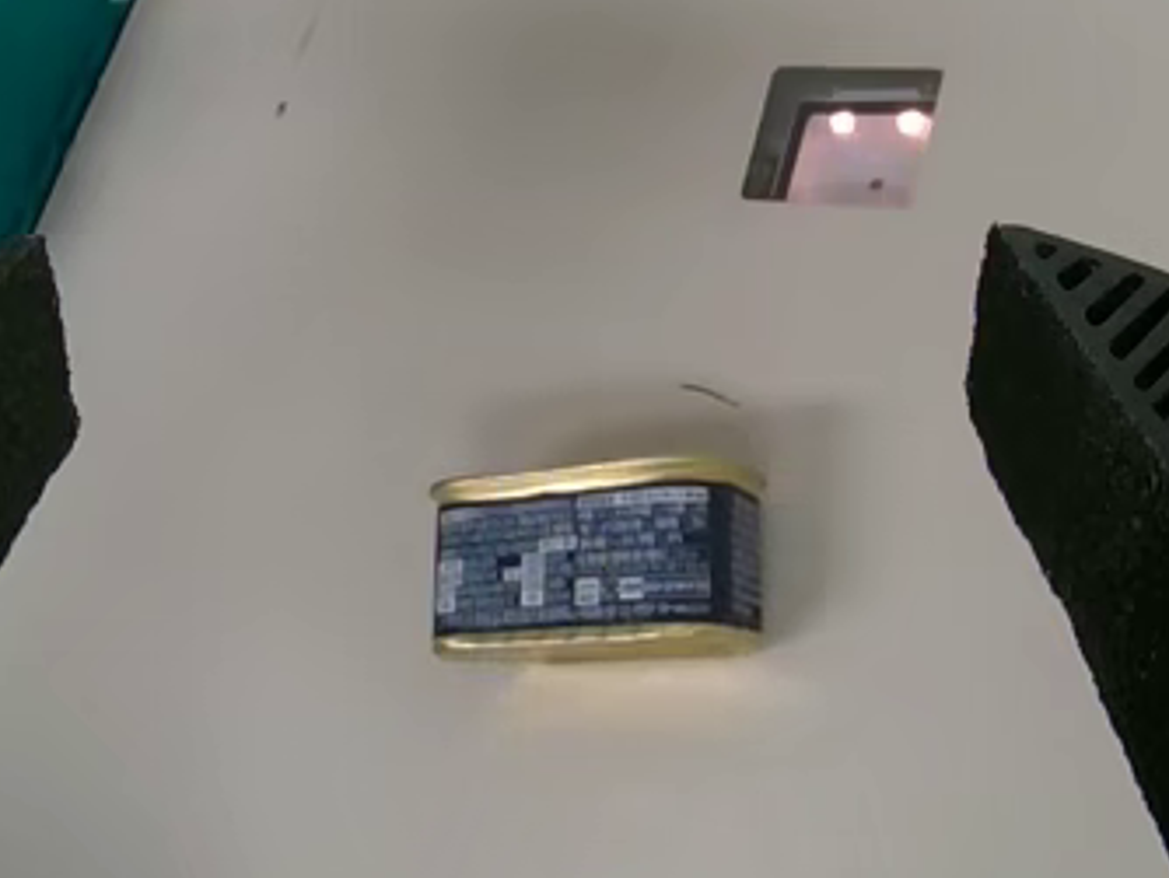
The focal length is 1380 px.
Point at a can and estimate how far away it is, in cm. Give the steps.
Pixel: (596, 564)
Edge pixels: (435, 557), (761, 557)
Span in pixels = 761 - 435 = 326 px
True span ≈ 9.7 cm
Depth = focal length × true span / span in pixels = 1380 × 9.7 / 326 = 41.1 cm
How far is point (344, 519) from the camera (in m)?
0.50
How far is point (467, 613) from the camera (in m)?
0.40
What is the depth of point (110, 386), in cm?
58.8
